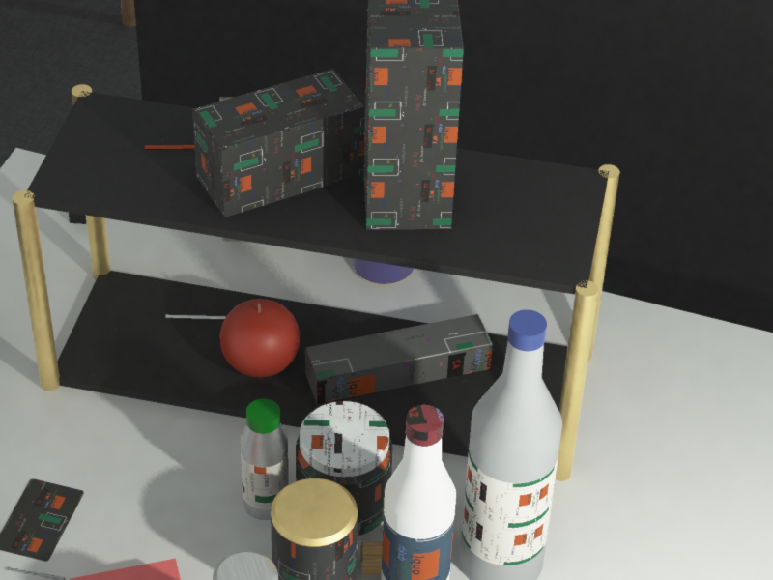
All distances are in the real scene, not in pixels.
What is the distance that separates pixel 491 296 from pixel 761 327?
570 mm

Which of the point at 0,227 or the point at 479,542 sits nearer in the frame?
the point at 479,542

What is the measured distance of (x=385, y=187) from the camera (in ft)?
5.153

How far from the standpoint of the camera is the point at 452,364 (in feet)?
5.862

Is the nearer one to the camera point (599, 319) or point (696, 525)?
point (696, 525)

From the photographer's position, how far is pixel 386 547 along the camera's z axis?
1.552m

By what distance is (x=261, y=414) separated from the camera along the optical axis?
1.601m

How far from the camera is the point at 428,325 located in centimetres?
179.9

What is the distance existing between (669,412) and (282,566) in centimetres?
44.8

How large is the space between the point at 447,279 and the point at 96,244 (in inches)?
14.47

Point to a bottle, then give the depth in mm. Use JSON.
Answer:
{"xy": [511, 463], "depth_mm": 1501}

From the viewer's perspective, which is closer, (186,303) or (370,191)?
(370,191)

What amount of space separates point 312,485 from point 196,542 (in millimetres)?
155

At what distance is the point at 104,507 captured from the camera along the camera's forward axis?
1679 millimetres

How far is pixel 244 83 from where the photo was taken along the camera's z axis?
2.341 m

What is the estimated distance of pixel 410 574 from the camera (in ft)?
5.088

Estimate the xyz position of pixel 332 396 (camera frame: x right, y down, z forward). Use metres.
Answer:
(-0.052, 0.104, 1.767)

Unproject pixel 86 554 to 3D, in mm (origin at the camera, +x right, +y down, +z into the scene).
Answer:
(-271, 238, 1640)

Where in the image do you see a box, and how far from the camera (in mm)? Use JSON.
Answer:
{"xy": [412, 113], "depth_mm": 1516}
